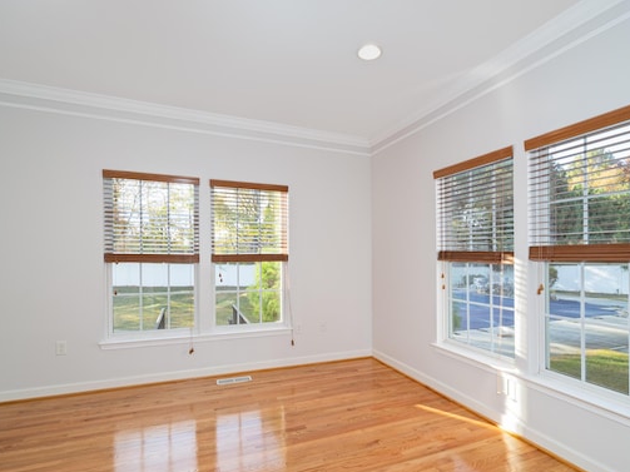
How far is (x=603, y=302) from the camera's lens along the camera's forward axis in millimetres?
2078

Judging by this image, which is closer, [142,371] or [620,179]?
[620,179]

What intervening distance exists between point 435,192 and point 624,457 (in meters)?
2.39

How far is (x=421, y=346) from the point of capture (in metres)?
3.61

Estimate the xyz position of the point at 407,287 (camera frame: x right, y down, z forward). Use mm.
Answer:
(1050, 579, 3879)

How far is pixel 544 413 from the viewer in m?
2.29

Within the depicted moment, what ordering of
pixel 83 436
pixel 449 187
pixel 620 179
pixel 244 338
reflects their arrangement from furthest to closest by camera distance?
pixel 244 338 → pixel 449 187 → pixel 83 436 → pixel 620 179

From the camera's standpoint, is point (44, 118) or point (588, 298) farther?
point (44, 118)

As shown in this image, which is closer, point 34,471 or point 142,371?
point 34,471

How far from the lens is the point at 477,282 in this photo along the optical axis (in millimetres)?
3065

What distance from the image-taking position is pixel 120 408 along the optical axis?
3.16 meters

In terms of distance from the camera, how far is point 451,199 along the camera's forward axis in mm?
3301

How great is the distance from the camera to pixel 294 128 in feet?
13.9

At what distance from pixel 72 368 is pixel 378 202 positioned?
372 centimetres

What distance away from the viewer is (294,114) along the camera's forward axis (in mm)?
3871

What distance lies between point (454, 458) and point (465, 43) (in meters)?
2.89

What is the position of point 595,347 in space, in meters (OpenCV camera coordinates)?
(1.80, 0.71, 2.12)

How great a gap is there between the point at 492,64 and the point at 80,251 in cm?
403

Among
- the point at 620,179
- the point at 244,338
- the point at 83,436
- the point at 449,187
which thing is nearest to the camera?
the point at 620,179

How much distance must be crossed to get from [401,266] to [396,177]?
3.44ft

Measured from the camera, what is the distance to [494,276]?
114 inches

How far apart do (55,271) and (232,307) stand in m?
1.69

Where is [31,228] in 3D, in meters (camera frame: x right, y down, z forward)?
(-2.61, -0.06, 3.45)
